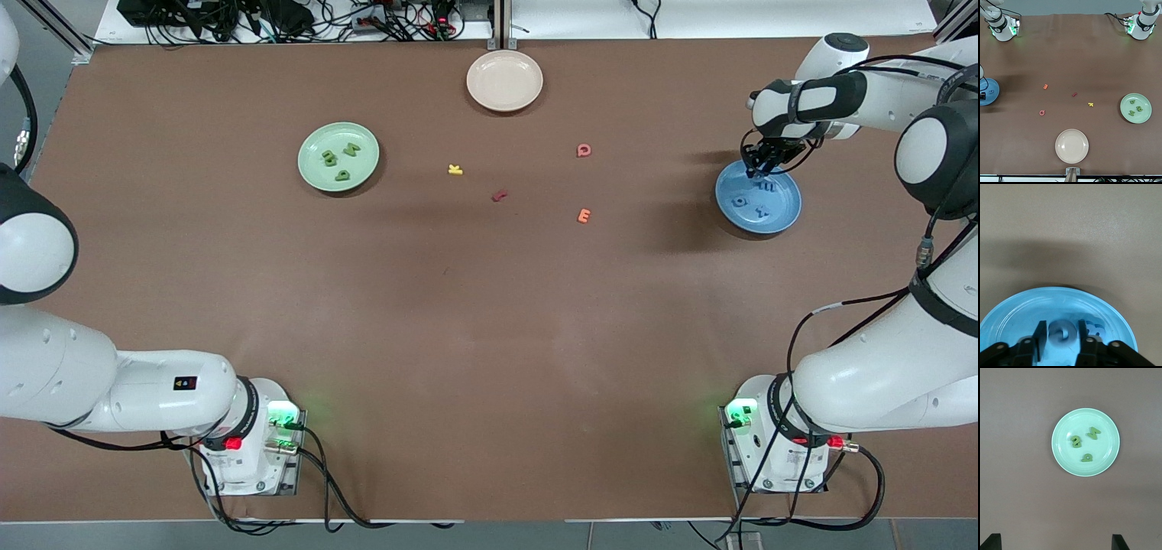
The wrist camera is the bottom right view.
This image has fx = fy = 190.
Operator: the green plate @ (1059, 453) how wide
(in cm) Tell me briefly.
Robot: Looks like 20.0 cm.
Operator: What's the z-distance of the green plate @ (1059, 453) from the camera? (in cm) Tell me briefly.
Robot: Around 57.3 cm.
